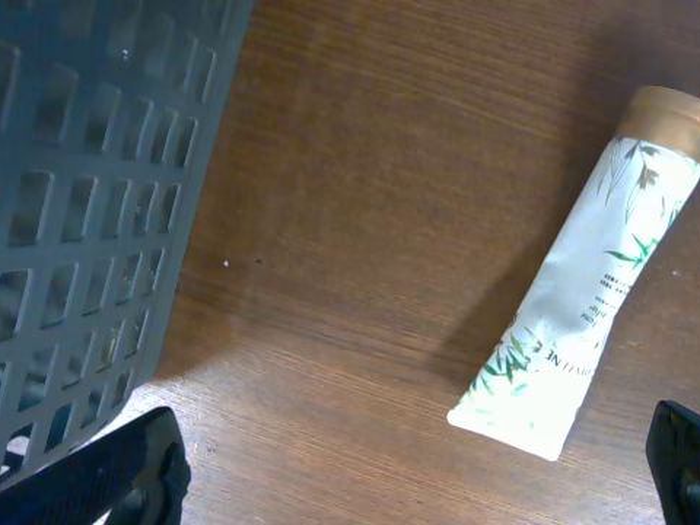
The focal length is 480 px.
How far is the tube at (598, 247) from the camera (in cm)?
25.4
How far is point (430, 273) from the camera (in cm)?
29.4
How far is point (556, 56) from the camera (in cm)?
27.8
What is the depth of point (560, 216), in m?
0.28
